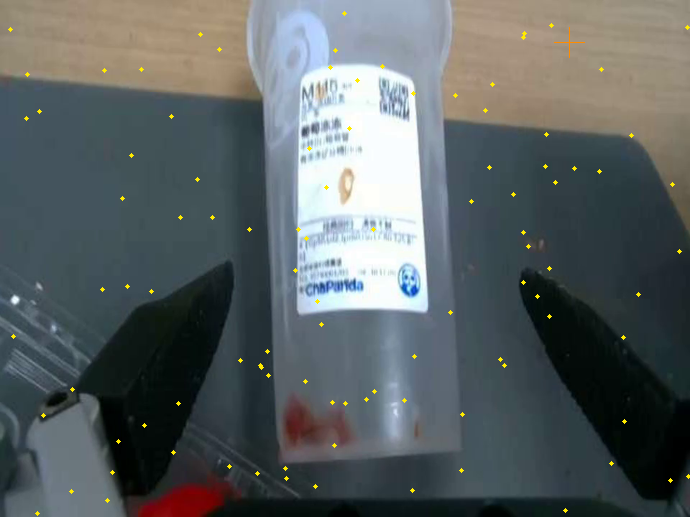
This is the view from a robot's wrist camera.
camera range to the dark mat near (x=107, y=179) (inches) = 6.7
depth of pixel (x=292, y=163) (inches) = 4.3
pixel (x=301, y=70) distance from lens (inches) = 4.5
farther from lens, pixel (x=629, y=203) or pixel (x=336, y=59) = pixel (x=629, y=203)
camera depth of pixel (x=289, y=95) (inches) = 4.6
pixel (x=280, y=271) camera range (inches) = 4.2
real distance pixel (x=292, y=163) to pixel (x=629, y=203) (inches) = 8.7
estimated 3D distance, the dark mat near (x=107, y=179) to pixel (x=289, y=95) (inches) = 4.4
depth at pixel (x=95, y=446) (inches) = 2.4
